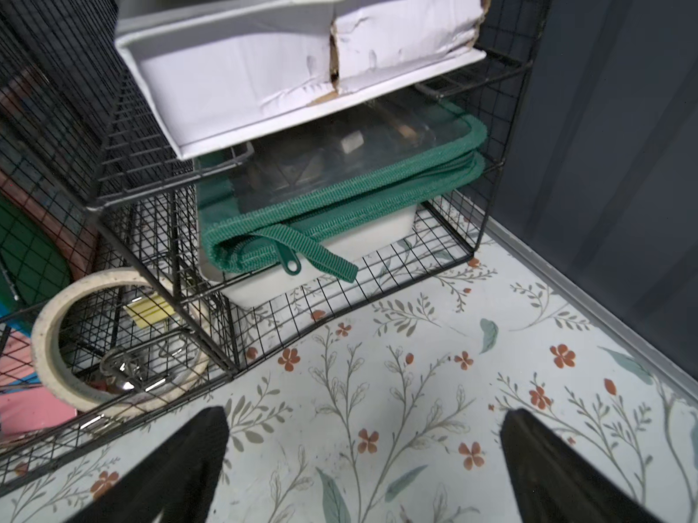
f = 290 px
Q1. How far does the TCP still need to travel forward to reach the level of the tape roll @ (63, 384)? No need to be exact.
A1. 2 inches

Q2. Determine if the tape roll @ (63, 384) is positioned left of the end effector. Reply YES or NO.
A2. YES

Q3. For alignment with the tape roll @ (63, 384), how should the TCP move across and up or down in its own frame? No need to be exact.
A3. left: 7 inches, then down: 2 inches

